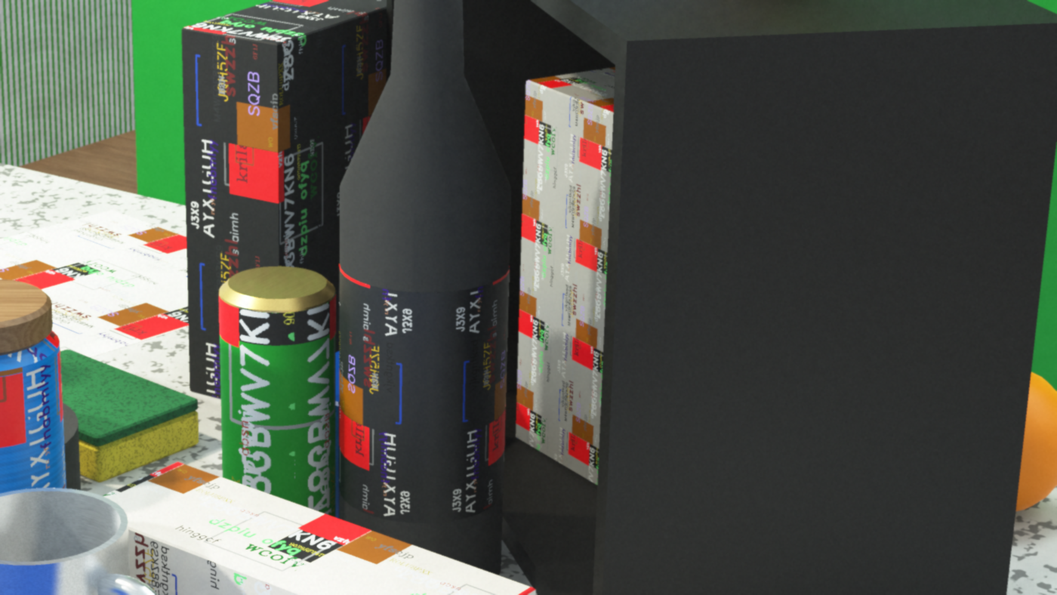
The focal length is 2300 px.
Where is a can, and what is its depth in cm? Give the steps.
Pixel: (279, 384)
Edges: (220, 392), (335, 392)
Size in pixels = 335 − 220 = 115 px
True size ≈ 5.2 cm
Distance = focal length × true size / size in pixels = 2300 × 5.2 / 115 = 104.0 cm
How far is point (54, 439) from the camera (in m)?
0.99
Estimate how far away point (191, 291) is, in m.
1.25
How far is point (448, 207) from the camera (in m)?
0.98
